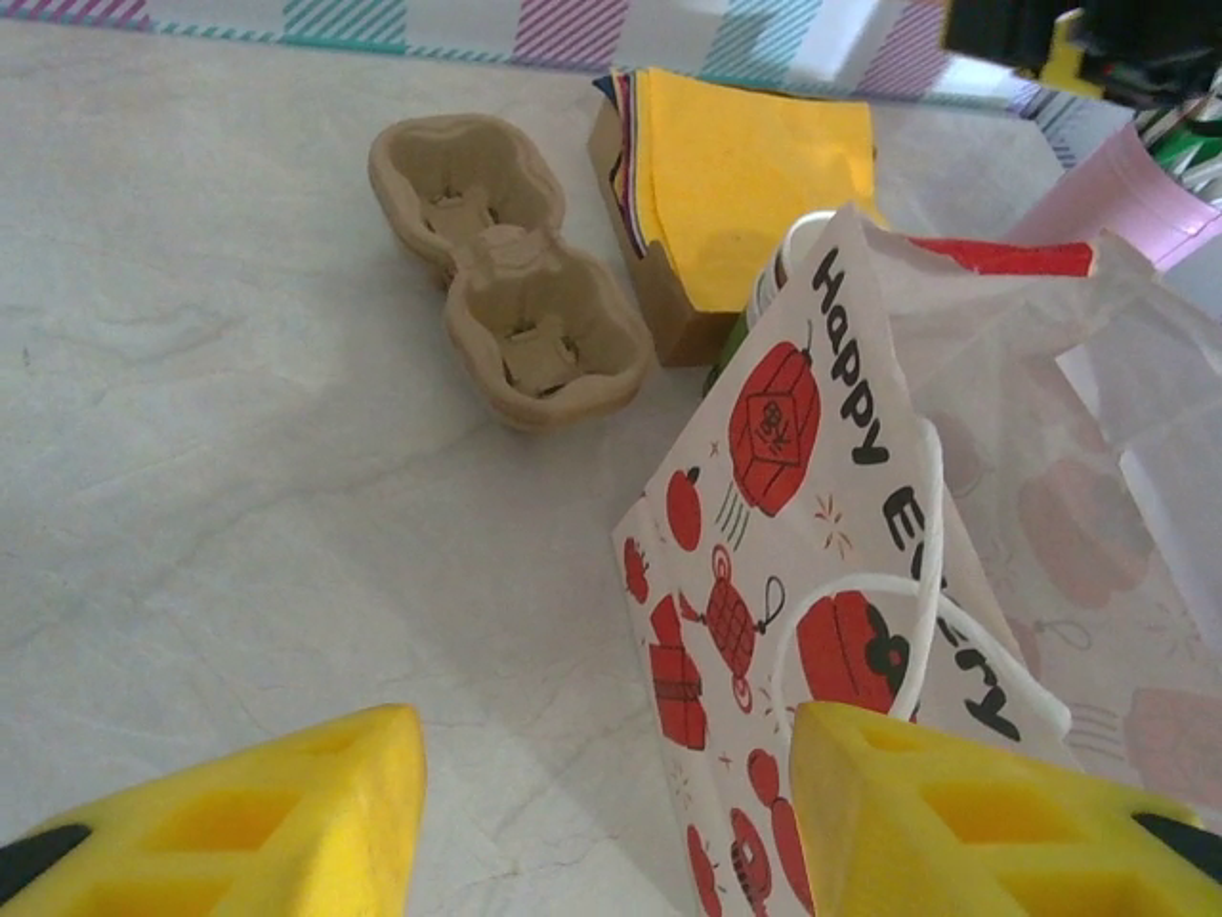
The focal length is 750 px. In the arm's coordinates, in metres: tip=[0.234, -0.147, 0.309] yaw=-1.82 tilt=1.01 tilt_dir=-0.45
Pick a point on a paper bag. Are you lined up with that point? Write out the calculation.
Paper bag: at (787, 488)
Going straight down, the gripper lands at: (405, 854)
Error right in the picture: about 0.098 m
Error up in the picture: about 0.103 m
Picture right, in the arm's axes = (cos(yaw), sin(yaw)) = (cos(-1.82), sin(-1.82)) = (-0.247, -0.969)
Picture up, in the arm's axes = (-sin(yaw), cos(yaw)) = (0.969, -0.247)
Move = error right * picture right + error up * picture up = 0.098 * (-0.247, -0.969) + 0.103 * (0.969, -0.247) = (0.076, -0.120) m
New position = tip + move = (0.234, -0.147) + (0.076, -0.120) = (0.310, -0.267) m
Length of the move = sqrt(0.076^2 + (-0.120)^2) = 0.142 m
Lined up (within 0.02 m)? 0.142 >= 0.02, so no
